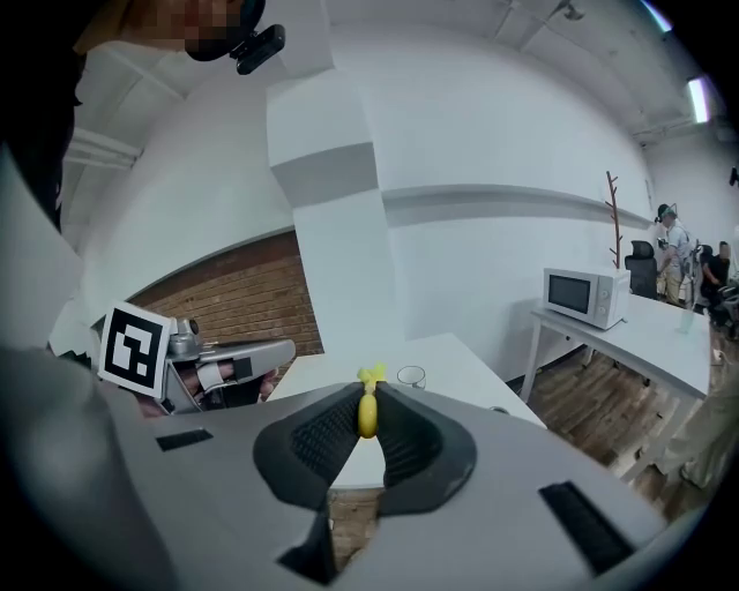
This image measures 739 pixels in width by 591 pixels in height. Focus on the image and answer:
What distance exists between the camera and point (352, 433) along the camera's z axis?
9.6 cm

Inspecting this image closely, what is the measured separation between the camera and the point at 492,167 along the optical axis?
2.155 feet

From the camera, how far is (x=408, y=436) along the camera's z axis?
7.0 cm

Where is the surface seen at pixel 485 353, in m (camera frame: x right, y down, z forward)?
(0.765, 0.390, 1.021)

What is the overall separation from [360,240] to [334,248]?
0.120m

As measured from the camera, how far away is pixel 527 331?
99.2 cm

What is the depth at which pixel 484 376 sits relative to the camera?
46.5 centimetres

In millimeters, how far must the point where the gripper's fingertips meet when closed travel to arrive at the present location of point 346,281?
673

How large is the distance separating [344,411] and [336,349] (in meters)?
0.781

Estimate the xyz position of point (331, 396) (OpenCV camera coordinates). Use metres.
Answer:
(-0.022, 0.056, 0.087)

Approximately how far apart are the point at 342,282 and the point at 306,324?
422 mm

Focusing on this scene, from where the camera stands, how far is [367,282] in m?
0.762

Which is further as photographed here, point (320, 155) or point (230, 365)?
point (320, 155)

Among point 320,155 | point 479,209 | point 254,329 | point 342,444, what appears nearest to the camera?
point 342,444

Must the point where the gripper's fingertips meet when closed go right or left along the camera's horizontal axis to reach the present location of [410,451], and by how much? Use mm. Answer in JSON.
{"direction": "right", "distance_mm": 26}

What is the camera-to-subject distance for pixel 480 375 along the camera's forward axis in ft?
1.560

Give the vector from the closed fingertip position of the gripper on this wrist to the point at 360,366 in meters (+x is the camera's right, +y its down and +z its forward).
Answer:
(-0.036, 0.231, 0.566)

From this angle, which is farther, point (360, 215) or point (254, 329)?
point (254, 329)

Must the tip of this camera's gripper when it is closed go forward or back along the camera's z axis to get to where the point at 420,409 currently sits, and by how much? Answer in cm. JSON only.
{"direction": "back", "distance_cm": 3.7}

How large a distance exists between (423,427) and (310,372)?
2.389 ft

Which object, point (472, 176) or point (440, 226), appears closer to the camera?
point (472, 176)

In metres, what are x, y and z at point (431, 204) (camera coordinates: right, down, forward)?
(0.317, -0.484, 0.840)

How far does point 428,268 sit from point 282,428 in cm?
94.7

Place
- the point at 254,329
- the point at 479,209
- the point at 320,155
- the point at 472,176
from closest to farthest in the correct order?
the point at 320,155, the point at 472,176, the point at 479,209, the point at 254,329

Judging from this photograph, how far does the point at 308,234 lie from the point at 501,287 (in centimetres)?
111.6

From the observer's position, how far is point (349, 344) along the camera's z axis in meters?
0.822

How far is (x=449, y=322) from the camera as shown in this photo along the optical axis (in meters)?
0.974
